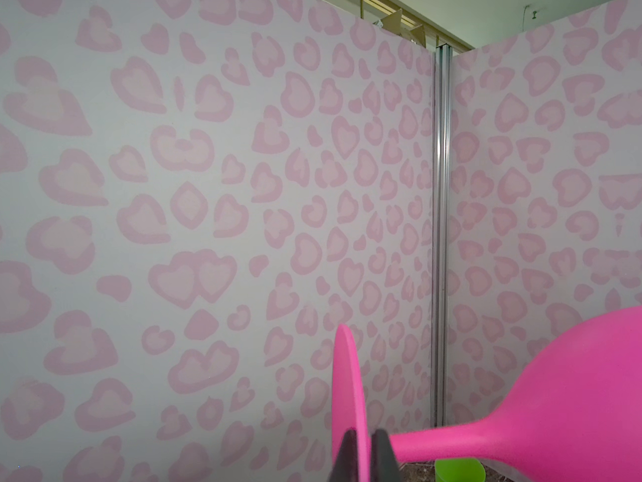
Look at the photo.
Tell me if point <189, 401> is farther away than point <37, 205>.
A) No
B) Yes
B) Yes
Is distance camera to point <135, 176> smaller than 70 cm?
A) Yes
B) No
A) Yes
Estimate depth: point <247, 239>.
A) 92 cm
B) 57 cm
B) 57 cm
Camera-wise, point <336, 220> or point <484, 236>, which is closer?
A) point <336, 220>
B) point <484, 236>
A) point <336, 220>
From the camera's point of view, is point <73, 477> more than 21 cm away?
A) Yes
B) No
A) Yes
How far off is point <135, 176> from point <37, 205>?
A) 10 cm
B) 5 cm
A) 10 cm
